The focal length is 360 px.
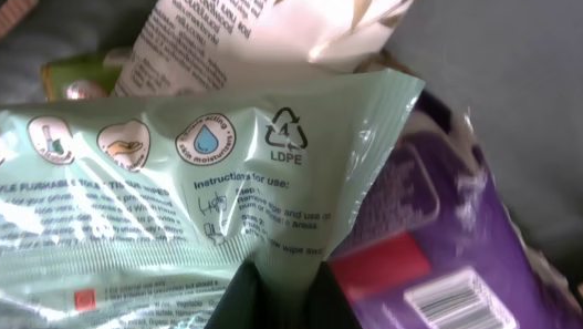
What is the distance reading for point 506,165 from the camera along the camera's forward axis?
6.61 inches

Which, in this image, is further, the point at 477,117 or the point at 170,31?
the point at 477,117

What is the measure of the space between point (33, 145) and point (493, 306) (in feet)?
0.399

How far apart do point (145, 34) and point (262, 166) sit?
60 mm

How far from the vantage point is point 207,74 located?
0.097 m

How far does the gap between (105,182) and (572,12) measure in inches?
6.83

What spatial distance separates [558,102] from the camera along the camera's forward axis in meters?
0.155

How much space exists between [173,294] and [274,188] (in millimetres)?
40

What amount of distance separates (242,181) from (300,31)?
37mm

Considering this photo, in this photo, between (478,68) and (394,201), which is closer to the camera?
(394,201)

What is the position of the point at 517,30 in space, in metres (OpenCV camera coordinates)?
(0.089, -0.053, 0.144)

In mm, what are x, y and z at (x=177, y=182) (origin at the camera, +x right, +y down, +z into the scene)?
(-26, 4, 80)

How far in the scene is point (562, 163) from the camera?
166mm

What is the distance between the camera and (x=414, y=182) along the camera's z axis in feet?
0.287

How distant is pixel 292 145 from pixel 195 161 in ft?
0.072

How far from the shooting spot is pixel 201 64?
0.097m

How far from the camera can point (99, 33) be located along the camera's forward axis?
15.1 centimetres

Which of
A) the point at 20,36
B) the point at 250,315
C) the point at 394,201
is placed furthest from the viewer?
the point at 20,36

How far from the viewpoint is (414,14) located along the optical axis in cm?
14.3

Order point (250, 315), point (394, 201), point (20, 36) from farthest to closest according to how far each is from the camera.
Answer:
point (20, 36), point (394, 201), point (250, 315)

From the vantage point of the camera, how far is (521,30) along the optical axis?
144 mm

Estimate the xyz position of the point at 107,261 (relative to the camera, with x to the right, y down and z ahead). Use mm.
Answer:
(-46, 25, 88)

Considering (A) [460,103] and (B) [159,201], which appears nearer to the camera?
(B) [159,201]
